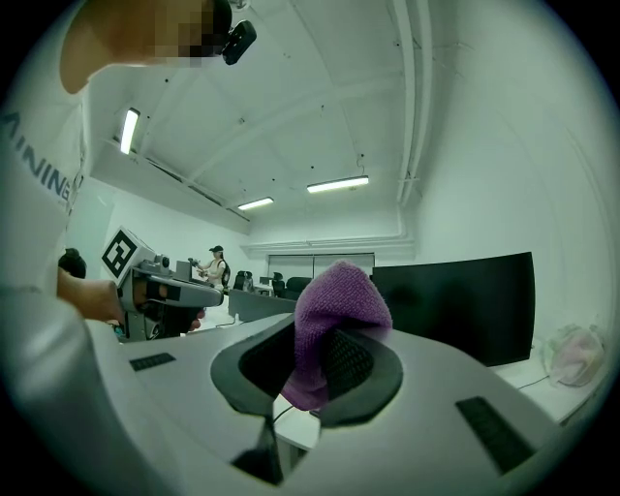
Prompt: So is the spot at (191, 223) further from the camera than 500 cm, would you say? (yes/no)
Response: no

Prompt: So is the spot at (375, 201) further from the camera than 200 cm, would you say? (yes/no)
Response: yes

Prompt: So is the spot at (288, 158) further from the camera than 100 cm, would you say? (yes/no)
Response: yes

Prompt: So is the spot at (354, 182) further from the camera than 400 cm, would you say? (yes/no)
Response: no

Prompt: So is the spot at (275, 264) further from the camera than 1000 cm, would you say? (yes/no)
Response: no

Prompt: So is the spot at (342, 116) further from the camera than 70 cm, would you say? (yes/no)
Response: yes

